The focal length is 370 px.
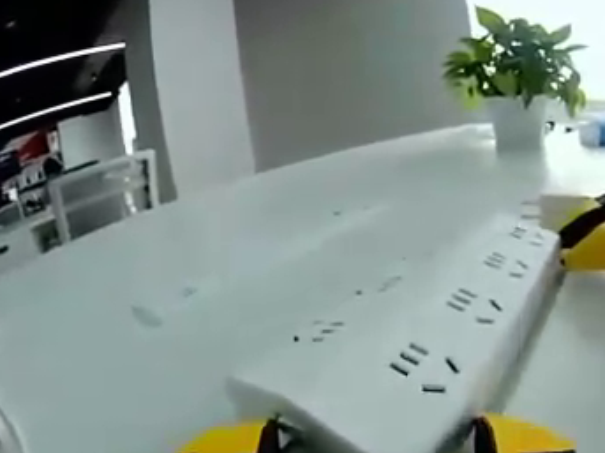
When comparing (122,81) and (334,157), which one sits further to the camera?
(122,81)

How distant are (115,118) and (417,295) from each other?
6320 mm

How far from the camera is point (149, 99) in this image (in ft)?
8.29

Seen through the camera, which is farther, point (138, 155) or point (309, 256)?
point (138, 155)

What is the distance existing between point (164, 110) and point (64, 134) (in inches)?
146.61

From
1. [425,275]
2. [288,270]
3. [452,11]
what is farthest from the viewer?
[452,11]

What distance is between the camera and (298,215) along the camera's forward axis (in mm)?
468

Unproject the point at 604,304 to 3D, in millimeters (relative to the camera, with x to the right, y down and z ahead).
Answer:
(168, 42, 156)

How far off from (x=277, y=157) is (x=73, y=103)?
154.54 inches

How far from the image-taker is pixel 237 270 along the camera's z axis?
1.069 ft

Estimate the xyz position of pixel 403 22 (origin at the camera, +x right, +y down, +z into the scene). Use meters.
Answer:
(0.638, -1.445, 2.261)

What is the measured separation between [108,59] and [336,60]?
3.67 meters

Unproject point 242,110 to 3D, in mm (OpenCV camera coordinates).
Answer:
(-497, -919, 2849)

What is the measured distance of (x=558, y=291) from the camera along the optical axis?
18.2 cm

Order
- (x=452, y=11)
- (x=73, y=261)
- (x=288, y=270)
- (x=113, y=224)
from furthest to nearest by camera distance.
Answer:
(x=452, y=11) > (x=113, y=224) > (x=73, y=261) > (x=288, y=270)

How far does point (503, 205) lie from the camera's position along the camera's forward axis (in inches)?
14.27

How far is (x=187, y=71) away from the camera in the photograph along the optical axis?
2.50 m

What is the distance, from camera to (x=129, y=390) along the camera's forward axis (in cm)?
17.9

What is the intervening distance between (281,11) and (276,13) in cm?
8.0

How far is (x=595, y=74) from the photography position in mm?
1526

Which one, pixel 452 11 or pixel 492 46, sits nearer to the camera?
pixel 492 46

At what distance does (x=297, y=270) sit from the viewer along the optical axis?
0.30 metres

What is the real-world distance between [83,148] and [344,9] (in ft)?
15.03
